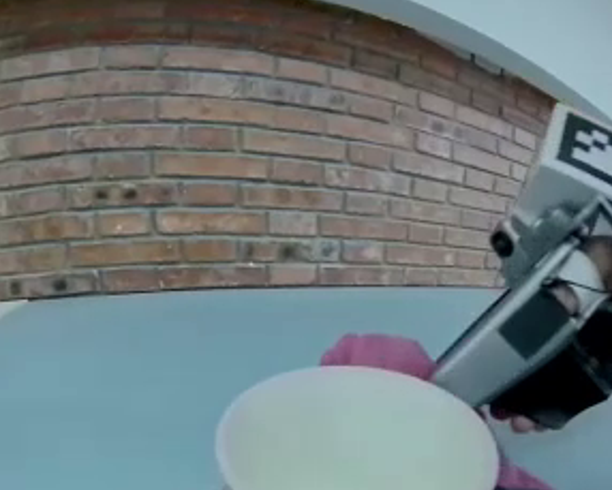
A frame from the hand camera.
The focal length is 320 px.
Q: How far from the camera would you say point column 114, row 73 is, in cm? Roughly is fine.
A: Approximately 61cm.
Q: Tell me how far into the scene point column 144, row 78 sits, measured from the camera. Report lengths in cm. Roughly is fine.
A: About 62cm.
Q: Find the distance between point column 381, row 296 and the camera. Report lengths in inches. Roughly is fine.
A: About 26in from the camera.
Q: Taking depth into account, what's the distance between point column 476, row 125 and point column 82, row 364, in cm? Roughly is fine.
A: Somewhere around 100cm.
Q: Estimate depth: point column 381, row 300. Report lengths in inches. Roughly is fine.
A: Roughly 25in from the viewpoint.
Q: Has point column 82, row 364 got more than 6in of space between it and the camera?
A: yes
